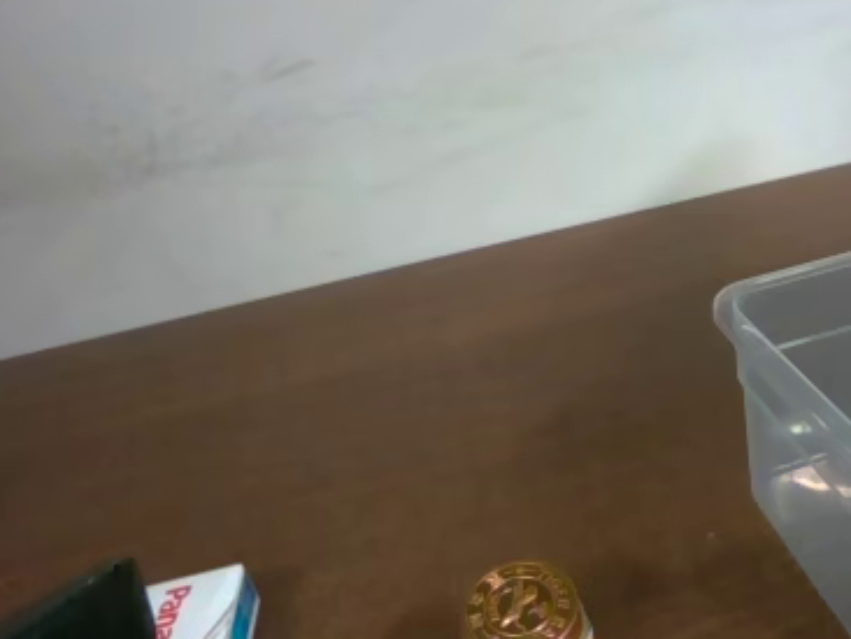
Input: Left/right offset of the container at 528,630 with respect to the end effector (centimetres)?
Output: right 0.2 cm
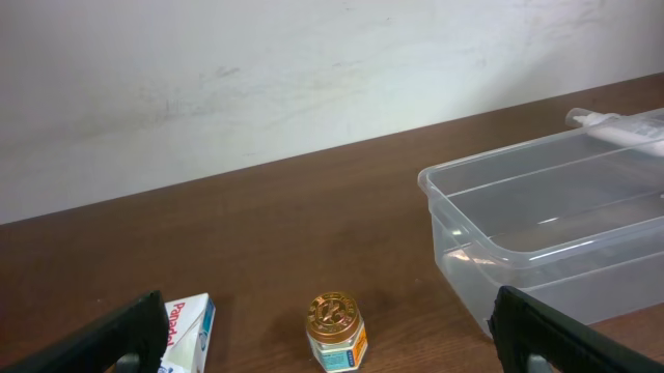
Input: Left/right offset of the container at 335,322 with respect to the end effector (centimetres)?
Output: right 0.2 cm
